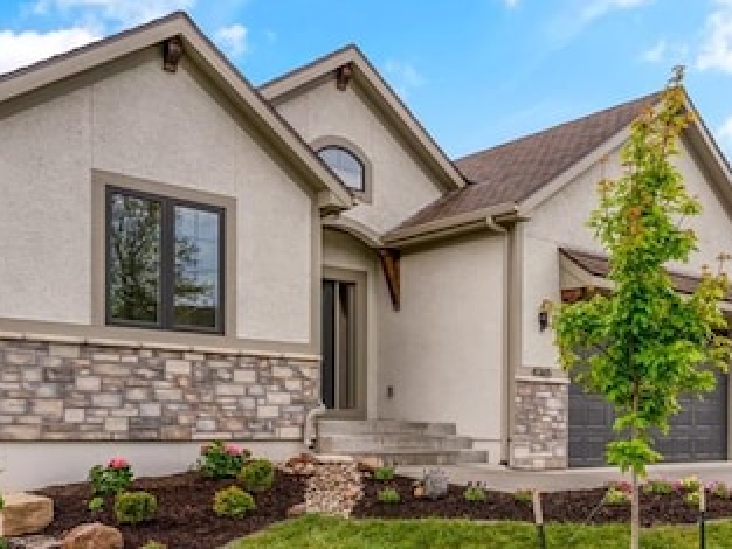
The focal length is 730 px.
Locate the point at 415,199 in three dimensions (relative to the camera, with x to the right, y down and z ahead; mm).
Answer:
(948, -1330, 13623)

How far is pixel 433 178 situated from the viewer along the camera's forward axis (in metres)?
13.9

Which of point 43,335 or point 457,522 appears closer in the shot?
point 457,522

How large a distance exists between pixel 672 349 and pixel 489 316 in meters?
7.36

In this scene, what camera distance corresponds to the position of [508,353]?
1076cm

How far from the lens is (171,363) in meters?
9.09

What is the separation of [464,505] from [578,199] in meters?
6.40

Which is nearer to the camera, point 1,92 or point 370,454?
point 1,92

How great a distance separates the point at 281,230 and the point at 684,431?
27.9 feet

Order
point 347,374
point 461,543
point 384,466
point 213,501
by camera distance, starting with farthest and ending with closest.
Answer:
point 347,374
point 384,466
point 213,501
point 461,543

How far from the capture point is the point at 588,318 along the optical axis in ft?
13.6

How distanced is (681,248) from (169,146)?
7095mm

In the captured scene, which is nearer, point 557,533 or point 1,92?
point 557,533

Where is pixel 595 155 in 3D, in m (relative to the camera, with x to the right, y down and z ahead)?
(3.72, -1.89, 11.70)

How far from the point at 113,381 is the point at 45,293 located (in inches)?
47.6

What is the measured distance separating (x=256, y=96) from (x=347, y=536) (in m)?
6.07

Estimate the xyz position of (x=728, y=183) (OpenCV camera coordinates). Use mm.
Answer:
(6979, -1738, 13630)

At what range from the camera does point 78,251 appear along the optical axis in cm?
875

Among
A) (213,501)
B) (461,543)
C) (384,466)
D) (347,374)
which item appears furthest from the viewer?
(347,374)

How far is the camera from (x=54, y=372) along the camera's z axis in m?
8.35

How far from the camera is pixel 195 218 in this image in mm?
9667

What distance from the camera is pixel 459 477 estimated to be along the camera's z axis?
30.1 ft

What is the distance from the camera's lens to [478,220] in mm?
11162
